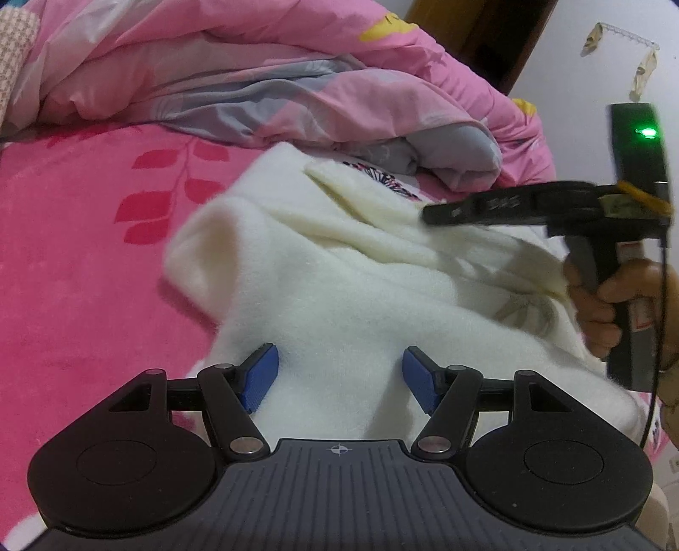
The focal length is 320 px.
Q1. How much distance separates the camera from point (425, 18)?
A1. I'd estimate 159.1 cm.

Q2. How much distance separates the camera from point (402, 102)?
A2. I'd estimate 40.3 cm.

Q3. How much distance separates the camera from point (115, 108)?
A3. I'd estimate 26.9 cm.

